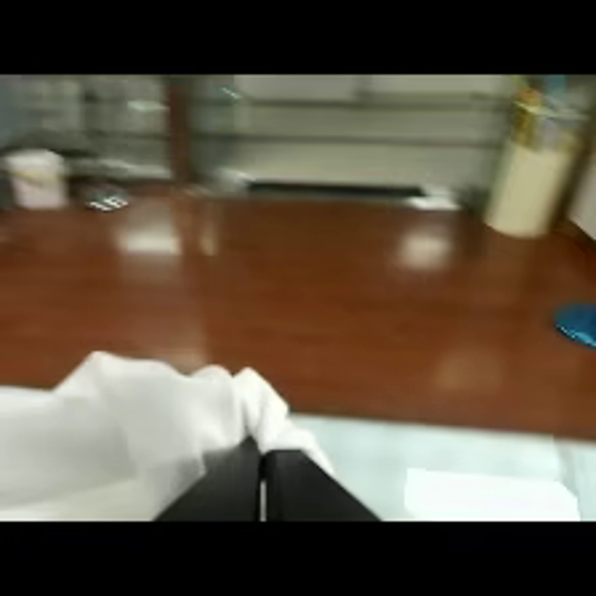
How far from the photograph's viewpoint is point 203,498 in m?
0.14

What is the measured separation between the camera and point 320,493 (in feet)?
0.47

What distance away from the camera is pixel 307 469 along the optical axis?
160 mm

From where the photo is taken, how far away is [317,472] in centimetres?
15.9

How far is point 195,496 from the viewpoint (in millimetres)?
143
